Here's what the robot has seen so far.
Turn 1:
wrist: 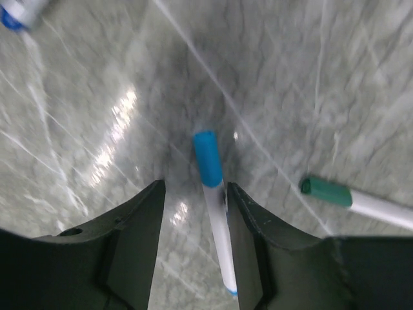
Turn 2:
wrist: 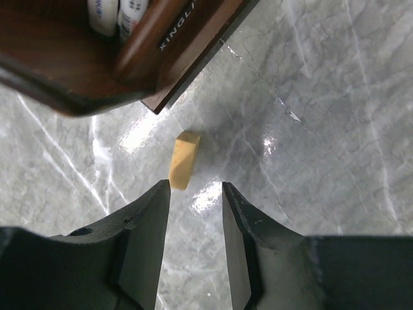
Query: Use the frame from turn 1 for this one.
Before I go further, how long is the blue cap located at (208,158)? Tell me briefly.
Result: The physical length of the blue cap located at (208,158) comes to roughly 3.3 cm.
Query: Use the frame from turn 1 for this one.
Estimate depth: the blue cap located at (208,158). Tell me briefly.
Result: The camera is separated from the blue cap located at (208,158) by 14.0 cm.
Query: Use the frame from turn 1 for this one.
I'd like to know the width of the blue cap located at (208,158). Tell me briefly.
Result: For the blue cap located at (208,158), the width is 1.3 cm.
